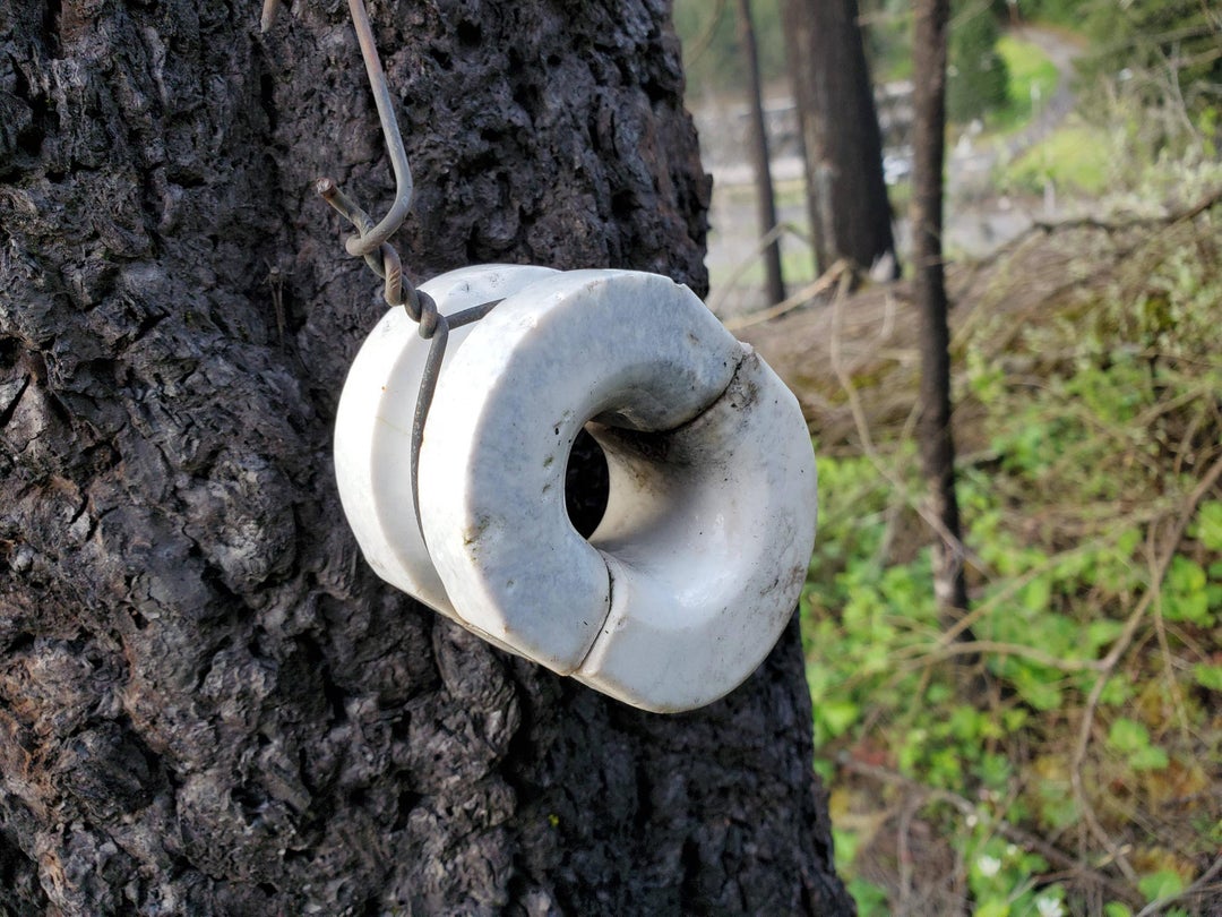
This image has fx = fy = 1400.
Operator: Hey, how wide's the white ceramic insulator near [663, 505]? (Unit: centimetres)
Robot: Looks like 9 cm.
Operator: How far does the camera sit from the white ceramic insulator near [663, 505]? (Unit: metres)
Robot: 0.29 m.
